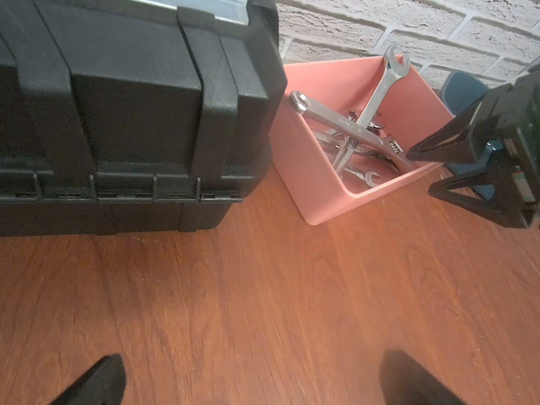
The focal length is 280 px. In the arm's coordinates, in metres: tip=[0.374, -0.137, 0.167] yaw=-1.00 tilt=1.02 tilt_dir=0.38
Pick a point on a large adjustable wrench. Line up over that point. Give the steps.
Large adjustable wrench: pixel (396, 69)
Going straight down, the gripper lands at: (200, 364)
Error right in the image: about 0.222 m
Error up in the image: about 0.331 m
Image right, in the arm's axes = (cos(yaw), sin(yaw)) = (cos(-1.00), sin(-1.00)) = (0.540, -0.841)
Image up, in the arm's axes = (-sin(yaw), cos(yaw)) = (0.841, 0.540)
Move = error right * image right + error up * image up = 0.222 * (0.540, -0.841) + 0.331 * (0.841, 0.540) = (0.398, -0.008) m
Target = tip + move = (0.374, -0.137) + (0.398, -0.008) = (0.772, -0.145) m
Distance to move = sqrt(0.398^2 + (-0.008)^2) = 0.398 m
Already lined up (within 0.02 m)? 0.398 >= 0.02, so no
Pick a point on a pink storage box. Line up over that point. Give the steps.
Pink storage box: pixel (339, 83)
Going straight down, the gripper lands at: (200, 364)
Error right in the image: about 0.143 m
Error up in the image: about 0.305 m
Image right, in the arm's axes = (cos(yaw), sin(yaw)) = (cos(-1.00), sin(-1.00)) = (0.540, -0.841)
Image up, in the arm's axes = (-sin(yaw), cos(yaw)) = (0.841, 0.540)
Move = error right * image right + error up * image up = 0.143 * (0.540, -0.841) + 0.305 * (0.841, 0.540) = (0.334, 0.044) m
Target = tip + move = (0.374, -0.137) + (0.334, 0.044) = (0.708, -0.093) m
Distance to move = sqrt(0.334^2 + 0.044^2) = 0.337 m
Already lined up (within 0.02 m)? 0.337 >= 0.02, so no
